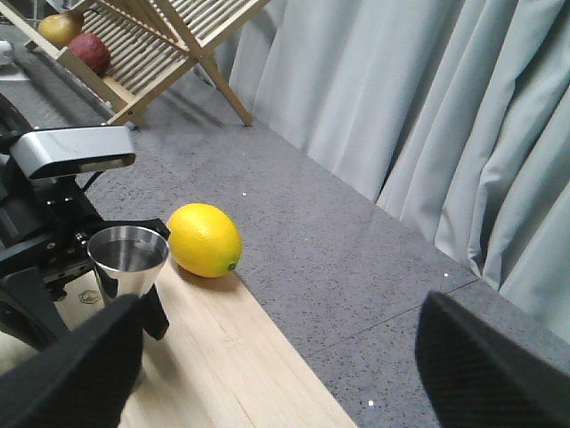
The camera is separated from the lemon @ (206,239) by 0.398 m.
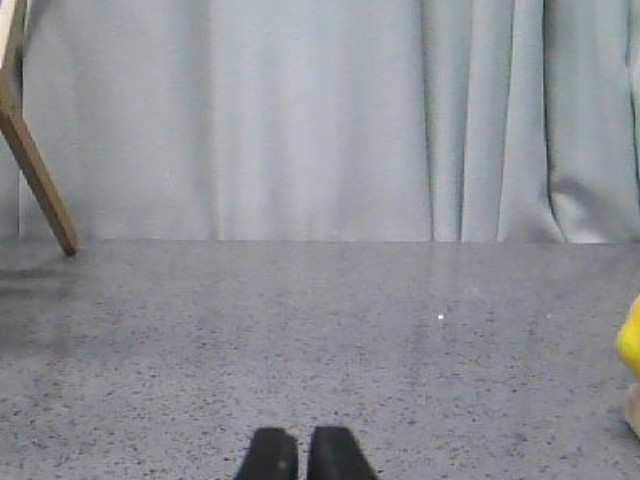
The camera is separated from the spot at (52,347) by 0.477 m.
